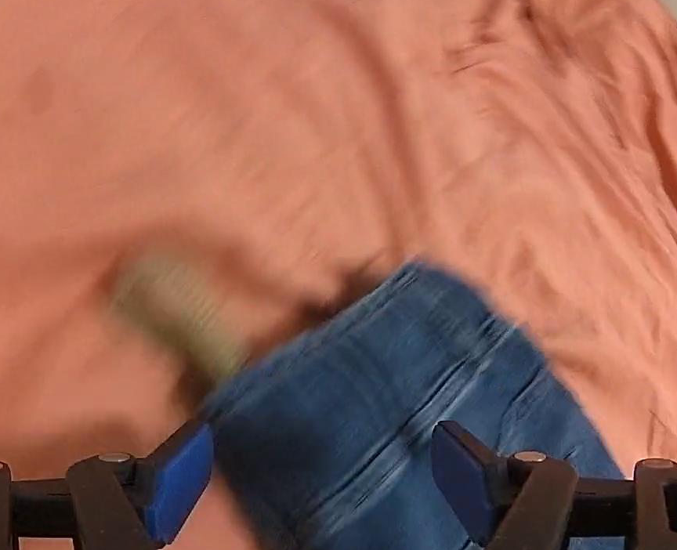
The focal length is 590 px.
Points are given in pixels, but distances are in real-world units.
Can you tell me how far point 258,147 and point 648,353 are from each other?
16.48 inches

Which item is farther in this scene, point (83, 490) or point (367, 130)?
point (367, 130)

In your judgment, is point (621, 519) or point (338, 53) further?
point (338, 53)

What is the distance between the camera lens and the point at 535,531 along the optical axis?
0.075 m

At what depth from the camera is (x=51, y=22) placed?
0.683 feet

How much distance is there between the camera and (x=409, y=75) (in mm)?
371

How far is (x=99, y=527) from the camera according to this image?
0.074m

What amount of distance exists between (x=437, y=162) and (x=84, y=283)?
0.237 meters

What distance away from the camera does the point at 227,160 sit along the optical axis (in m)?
0.240

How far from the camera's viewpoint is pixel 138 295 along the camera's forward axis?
186mm

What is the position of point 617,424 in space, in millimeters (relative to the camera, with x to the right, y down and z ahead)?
(205, 108, 382)

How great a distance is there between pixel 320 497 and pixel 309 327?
74 millimetres

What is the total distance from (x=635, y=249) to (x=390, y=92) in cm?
37.8

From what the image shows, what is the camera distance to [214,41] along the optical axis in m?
0.275

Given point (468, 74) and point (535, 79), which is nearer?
point (468, 74)

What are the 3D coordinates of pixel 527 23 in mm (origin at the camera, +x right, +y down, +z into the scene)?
(259, -342, 712)

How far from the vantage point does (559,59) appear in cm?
70.3

